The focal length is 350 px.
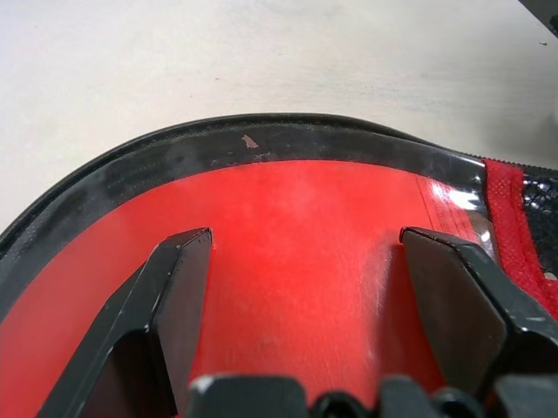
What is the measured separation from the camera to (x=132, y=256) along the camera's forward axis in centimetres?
10.6

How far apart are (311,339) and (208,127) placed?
0.08m

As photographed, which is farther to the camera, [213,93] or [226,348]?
[213,93]

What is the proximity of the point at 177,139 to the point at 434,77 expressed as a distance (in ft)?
0.43

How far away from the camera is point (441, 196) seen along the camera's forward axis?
0.12 m

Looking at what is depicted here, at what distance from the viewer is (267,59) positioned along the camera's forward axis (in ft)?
0.60

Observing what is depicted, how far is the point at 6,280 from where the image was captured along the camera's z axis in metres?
0.09

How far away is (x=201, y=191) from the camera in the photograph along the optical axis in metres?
0.12

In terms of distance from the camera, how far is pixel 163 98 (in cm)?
16.3

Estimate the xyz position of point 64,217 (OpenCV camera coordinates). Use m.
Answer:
(-0.068, 0.002, 0.108)

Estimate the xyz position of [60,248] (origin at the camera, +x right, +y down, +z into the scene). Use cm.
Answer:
(-6.9, 1.2, 10.7)

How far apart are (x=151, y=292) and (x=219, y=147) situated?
0.237 ft

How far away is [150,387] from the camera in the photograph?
0.204ft

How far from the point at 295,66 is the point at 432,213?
10.8 centimetres

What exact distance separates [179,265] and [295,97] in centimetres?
11.5

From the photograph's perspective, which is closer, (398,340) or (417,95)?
(398,340)

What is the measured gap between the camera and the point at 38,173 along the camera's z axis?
0.439ft

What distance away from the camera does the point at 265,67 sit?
0.18m

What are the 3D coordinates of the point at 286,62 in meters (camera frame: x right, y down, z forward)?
(0.004, -0.079, 0.181)

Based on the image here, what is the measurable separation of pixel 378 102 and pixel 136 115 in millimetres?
112

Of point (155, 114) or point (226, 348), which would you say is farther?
point (155, 114)
